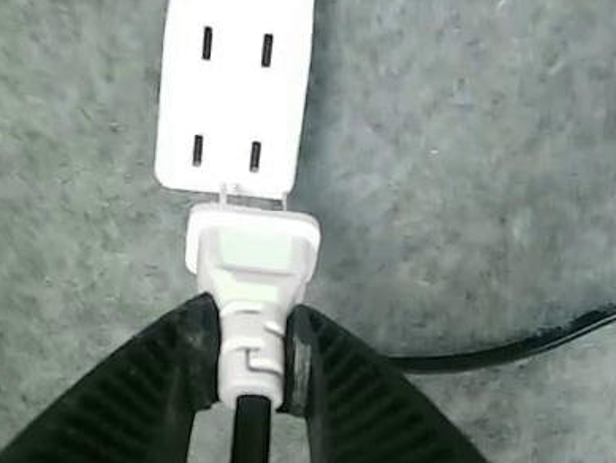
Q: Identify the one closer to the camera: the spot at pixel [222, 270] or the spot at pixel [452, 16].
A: spot at pixel [222, 270]
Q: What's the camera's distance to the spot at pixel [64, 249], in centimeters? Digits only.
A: 18.3
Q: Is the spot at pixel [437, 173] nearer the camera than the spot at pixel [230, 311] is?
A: Nope.
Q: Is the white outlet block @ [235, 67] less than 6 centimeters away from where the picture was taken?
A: Nope.
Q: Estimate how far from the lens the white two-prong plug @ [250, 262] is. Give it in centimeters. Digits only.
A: 13.6
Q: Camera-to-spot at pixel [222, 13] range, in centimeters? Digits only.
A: 13.9
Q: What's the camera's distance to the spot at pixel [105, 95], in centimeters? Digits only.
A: 16.6
